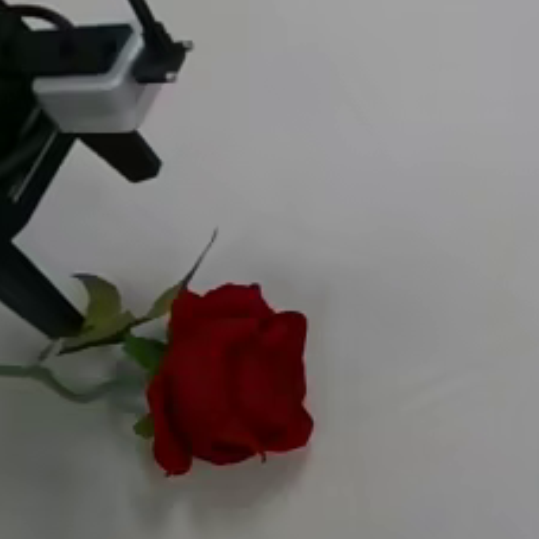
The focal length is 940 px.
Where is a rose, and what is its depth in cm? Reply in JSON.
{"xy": [224, 376], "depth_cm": 41.7}
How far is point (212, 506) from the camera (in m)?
0.431
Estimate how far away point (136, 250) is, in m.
0.546
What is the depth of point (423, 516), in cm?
40.7
